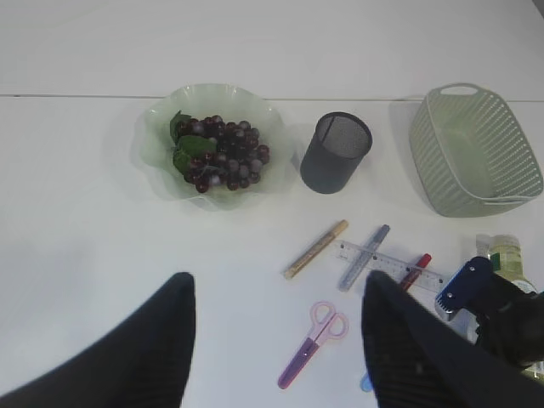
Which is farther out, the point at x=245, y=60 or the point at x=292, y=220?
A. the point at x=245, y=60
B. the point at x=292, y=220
A
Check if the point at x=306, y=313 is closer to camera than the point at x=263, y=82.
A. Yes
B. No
A
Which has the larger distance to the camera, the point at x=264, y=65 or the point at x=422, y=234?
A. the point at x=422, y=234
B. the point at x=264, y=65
B
